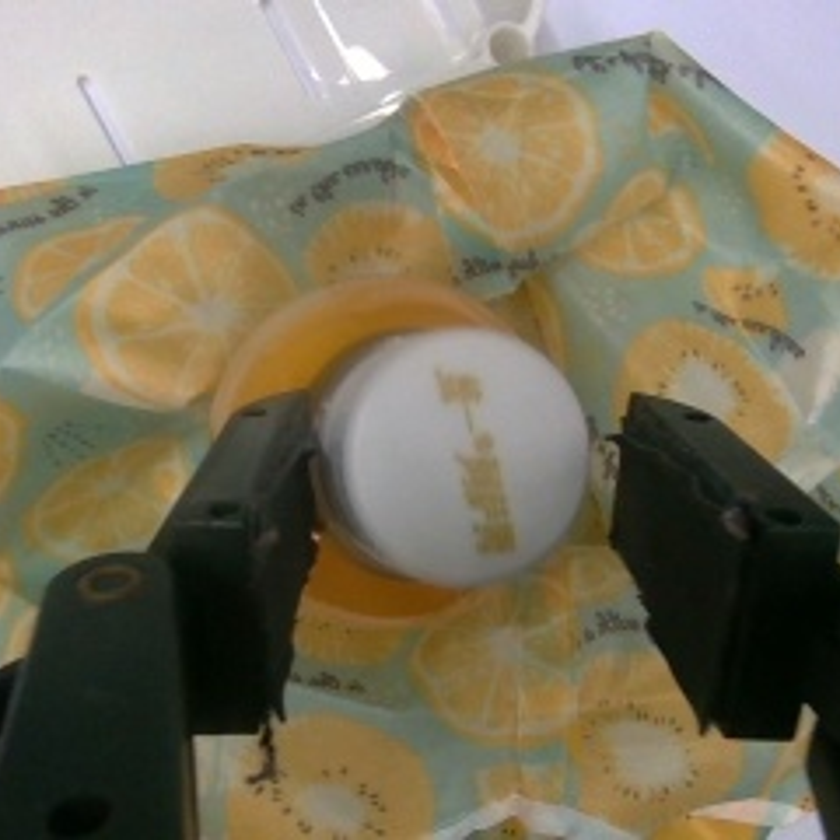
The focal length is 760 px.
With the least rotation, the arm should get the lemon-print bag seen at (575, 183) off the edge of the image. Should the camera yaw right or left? left
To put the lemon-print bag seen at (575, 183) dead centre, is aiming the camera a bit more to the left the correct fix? no
